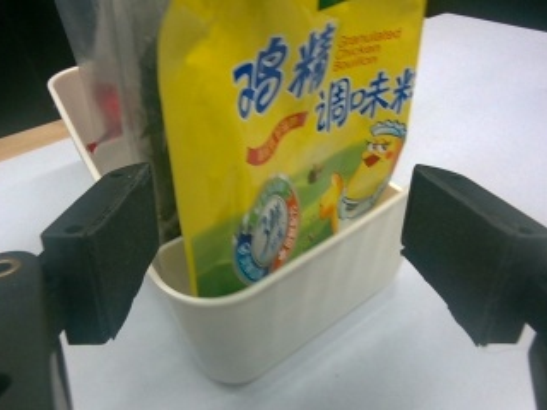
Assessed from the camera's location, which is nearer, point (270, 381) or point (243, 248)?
point (243, 248)

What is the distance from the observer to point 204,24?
0.095 meters

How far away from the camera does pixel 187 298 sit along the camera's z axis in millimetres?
129

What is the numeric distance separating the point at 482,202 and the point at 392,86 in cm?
8.9

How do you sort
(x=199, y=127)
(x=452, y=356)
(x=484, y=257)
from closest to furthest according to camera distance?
(x=484, y=257), (x=199, y=127), (x=452, y=356)

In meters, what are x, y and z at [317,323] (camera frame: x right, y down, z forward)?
(0.022, 0.060, 0.187)

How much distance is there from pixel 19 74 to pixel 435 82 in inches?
60.09

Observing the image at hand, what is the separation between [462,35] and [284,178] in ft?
1.860

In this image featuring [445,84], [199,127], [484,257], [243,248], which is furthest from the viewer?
[445,84]

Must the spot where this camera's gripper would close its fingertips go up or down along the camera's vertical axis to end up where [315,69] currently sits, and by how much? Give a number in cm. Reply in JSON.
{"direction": "up", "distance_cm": 4.3}

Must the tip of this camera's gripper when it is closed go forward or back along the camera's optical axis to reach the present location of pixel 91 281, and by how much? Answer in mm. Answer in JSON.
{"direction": "back", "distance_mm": 36}

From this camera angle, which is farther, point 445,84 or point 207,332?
point 445,84

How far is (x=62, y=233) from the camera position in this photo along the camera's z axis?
70 mm

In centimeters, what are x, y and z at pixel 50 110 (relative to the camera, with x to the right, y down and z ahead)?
(-92.7, -39.4, 149.6)

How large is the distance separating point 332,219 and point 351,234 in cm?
2.9

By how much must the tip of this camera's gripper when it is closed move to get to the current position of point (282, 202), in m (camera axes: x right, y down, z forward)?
(0.003, 0.004, 0.034)

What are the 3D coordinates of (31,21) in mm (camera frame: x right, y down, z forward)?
(-914, -695, 1354)

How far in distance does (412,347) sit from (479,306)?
0.420 feet

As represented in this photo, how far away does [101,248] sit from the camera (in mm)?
74

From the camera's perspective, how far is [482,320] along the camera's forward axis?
81 mm

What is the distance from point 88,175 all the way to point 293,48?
0.889 ft

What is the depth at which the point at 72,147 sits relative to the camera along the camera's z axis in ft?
1.184

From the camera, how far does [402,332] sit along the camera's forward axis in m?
0.202

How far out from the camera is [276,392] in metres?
0.179

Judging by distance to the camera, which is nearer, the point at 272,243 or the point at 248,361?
the point at 272,243

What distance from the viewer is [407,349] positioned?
0.639 feet

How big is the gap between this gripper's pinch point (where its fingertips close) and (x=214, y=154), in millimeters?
21
